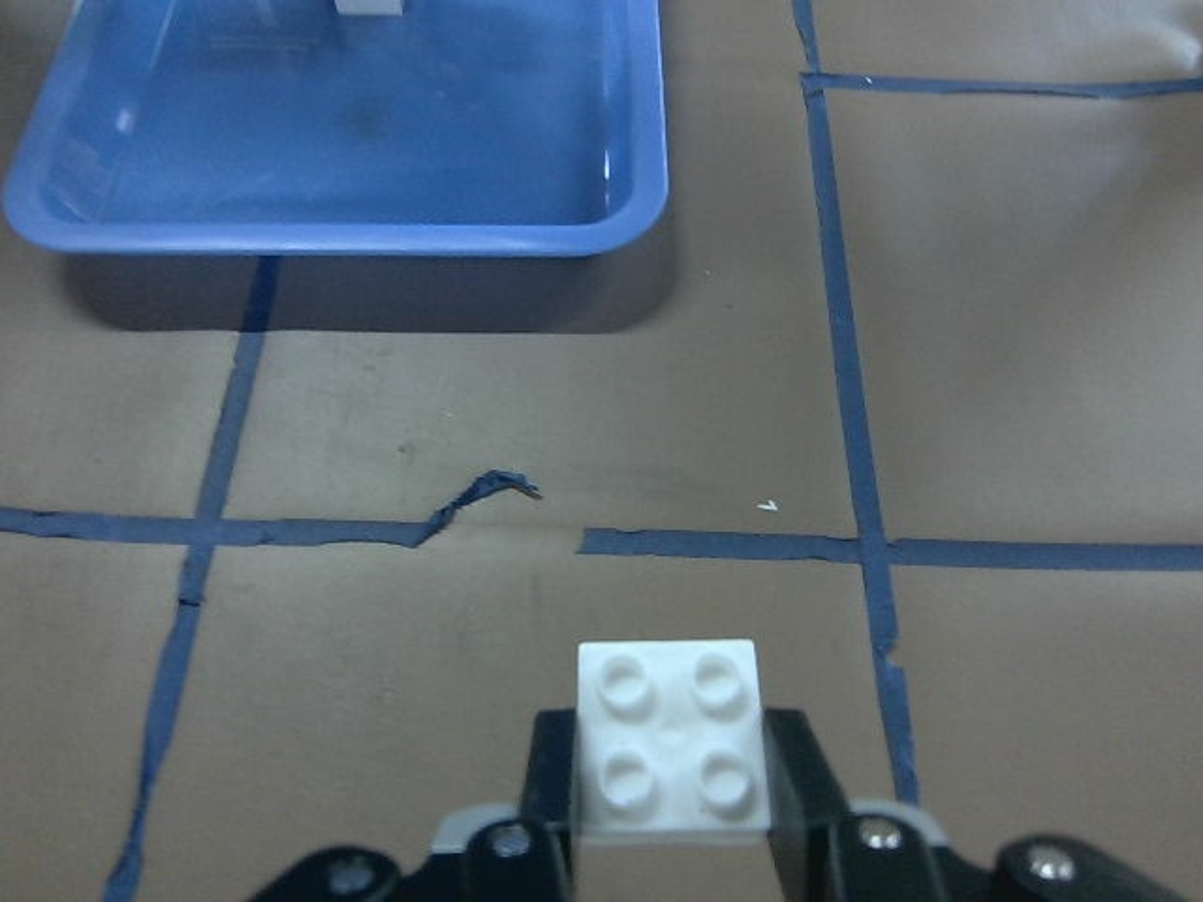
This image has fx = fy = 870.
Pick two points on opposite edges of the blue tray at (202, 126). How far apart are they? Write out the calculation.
Physical span ≈ 26.1 cm
Opposite edges: (29, 127), (664, 127)
Span in the image = 664 - 29 = 635 px
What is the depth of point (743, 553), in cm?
31.0
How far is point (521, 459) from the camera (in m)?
0.326
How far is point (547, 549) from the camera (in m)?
0.309
